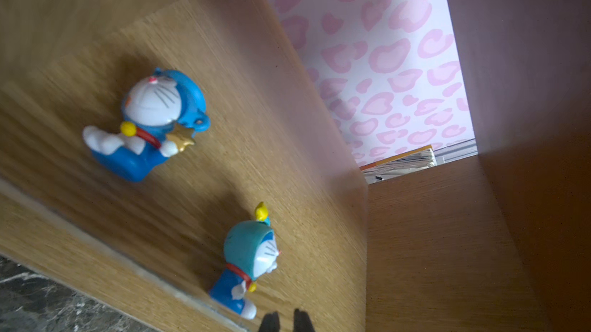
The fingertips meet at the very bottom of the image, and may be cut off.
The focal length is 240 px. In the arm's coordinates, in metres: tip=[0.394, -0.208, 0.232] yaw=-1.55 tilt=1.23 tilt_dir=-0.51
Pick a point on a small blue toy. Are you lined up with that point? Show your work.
Small blue toy: at (251, 260)
Where the gripper would land if lowered vertically: (78, 323)
Error right in the image ≈ -0.003 m
Error up in the image ≈ 0.024 m
Image right, in the arm's axes = (cos(yaw), sin(yaw)) = (cos(-1.55), sin(-1.55)) = (0.021, -1.000)
Image up, in the arm's axes = (-sin(yaw), cos(yaw)) = (1.000, 0.021)
Move = error right × image right + error up × image up = -0.003 × (0.021, -1.000) + 0.024 × (1.000, 0.021) = (0.024, 0.004) m
New position = tip + move = (0.394, -0.208) + (0.024, 0.004) = (0.418, -0.204) m
Length of the move = √(0.024² + 0.004²) = 0.024 m
Lined up (within 0.02 m)? 0.024 ≥ 0.02, so no
